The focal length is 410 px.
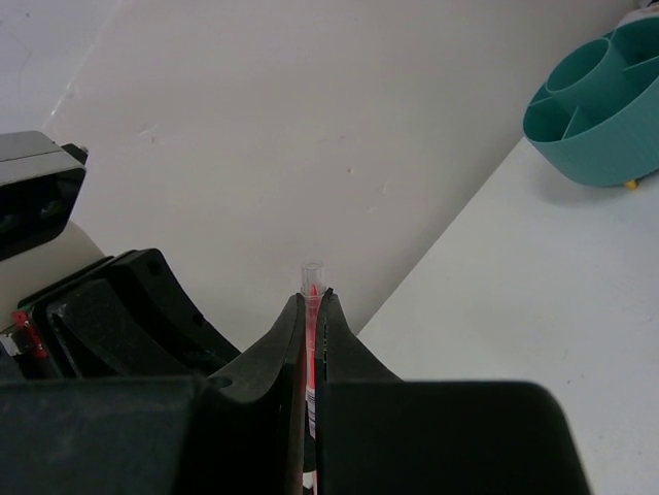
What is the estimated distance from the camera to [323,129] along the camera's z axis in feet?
1.953

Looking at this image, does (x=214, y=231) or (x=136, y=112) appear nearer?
(x=136, y=112)

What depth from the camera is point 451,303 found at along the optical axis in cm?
52.7

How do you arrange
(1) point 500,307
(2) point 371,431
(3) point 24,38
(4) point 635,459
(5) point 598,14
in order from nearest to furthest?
(2) point 371,431 → (4) point 635,459 → (1) point 500,307 → (3) point 24,38 → (5) point 598,14

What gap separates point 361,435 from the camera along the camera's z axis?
0.030 metres

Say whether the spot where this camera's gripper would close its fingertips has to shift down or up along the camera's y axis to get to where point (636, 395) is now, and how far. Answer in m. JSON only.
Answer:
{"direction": "down", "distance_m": 0.089}

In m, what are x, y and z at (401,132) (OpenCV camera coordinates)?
(0.105, -0.177, 0.612)

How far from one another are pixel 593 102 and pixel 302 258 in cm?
42.9

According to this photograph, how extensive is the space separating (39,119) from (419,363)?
1.964 ft

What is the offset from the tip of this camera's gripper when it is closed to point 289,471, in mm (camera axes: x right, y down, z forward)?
(-2, 17, -84)

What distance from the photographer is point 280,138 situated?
1.936 feet

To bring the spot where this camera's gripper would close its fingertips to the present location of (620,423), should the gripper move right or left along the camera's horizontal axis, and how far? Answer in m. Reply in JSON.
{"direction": "right", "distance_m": 0.219}

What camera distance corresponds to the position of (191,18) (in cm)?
52.7

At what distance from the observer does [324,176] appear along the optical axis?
61.7cm

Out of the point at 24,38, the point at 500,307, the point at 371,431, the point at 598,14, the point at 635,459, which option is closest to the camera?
the point at 371,431

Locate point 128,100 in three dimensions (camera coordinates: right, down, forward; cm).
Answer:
(-27.6, -20.3, 54.8)

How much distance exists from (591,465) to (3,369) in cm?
36.6

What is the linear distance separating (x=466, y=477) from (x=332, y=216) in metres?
0.613

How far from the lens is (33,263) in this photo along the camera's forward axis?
0.538 ft

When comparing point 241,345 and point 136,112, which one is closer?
point 136,112

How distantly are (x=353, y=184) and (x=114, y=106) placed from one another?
1.151 ft

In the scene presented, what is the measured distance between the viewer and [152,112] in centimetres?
55.6

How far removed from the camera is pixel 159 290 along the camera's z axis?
0.606ft

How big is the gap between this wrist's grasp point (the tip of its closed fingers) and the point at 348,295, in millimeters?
538

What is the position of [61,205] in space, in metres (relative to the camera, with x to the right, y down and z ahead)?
(-0.110, -0.018, 0.164)

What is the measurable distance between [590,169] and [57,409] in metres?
0.465

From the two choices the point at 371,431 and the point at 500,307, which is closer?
the point at 371,431
